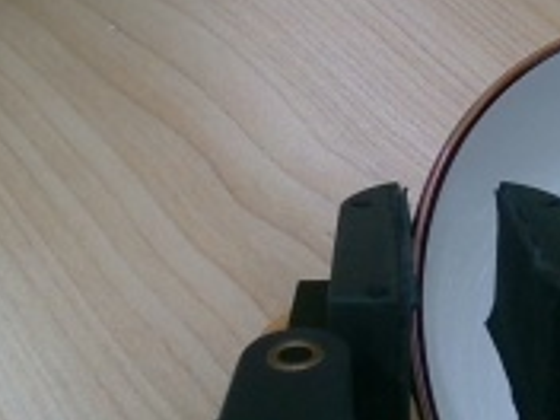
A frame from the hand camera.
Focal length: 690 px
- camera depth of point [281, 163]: 18.4 cm
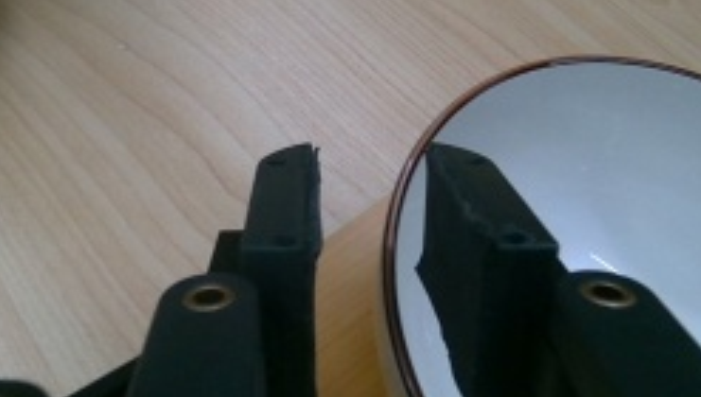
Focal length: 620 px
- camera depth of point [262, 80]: 21.5 cm
